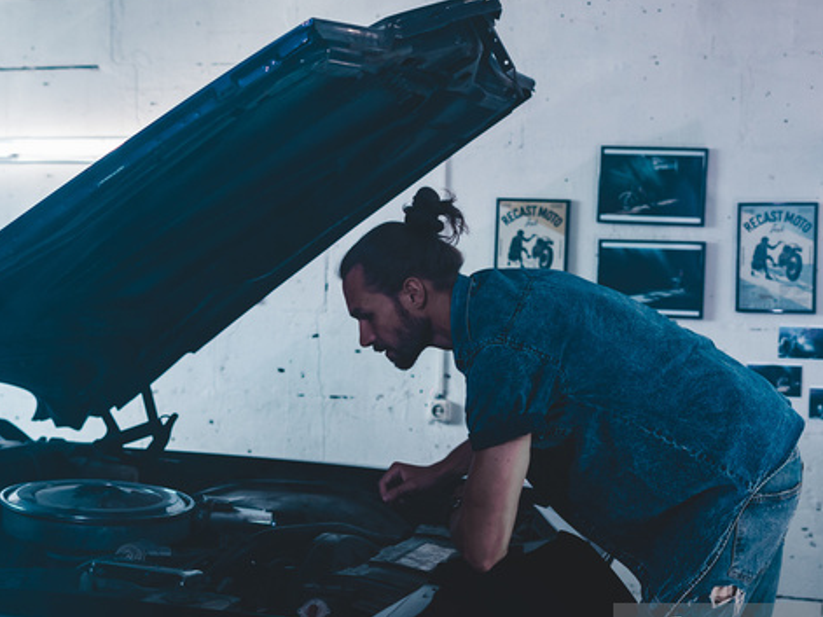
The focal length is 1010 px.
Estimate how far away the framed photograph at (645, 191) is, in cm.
352.5
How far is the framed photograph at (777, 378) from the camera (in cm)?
348.6
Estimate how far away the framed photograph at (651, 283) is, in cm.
354.9
